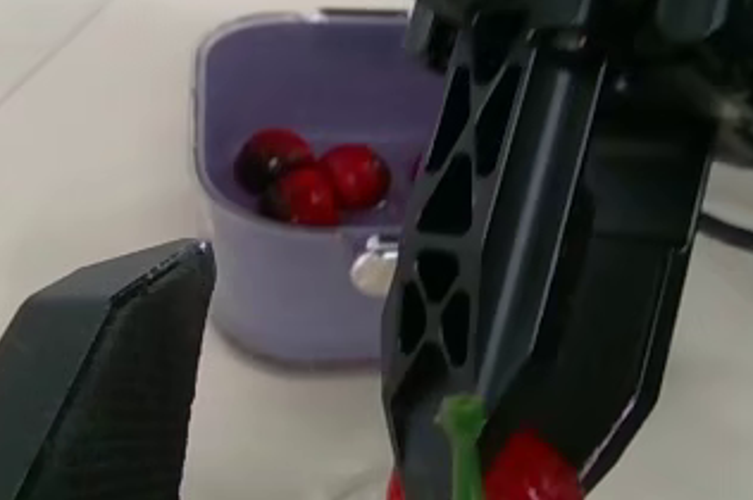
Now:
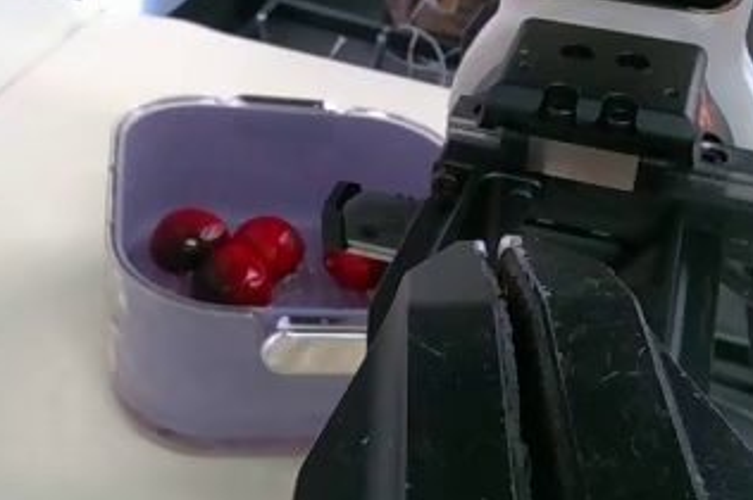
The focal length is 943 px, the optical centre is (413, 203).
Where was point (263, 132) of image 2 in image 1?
[346, 44]
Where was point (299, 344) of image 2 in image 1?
[388, 263]
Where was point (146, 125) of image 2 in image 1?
[227, 44]
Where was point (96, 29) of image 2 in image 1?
out of view
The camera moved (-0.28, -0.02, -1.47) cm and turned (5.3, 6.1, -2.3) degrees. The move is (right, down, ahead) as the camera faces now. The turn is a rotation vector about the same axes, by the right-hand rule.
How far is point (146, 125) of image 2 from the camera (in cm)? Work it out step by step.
In image 1: (227, 44)
Lens distortion: small
Without the rotation = (227, 44) rotated by (-5.3, -6.1, 2.3) degrees = (128, 120)
Disparity in x = 128 - 146 = -18 px
Pixels from centre = 128 - 413 = -285 px
Depth = (focal length * move right - pixels from centre * move ahead) / disparity = (943 * (-0.28) - (-285) * (-1.47)) / (-18) = (-264.04 - 418.95) / (-18) = -682.99 / (-18) = 37.9 cm
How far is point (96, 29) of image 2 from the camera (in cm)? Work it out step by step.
In image 1: out of view, so can't triangulate
Depth by eye: about 63.0 cm
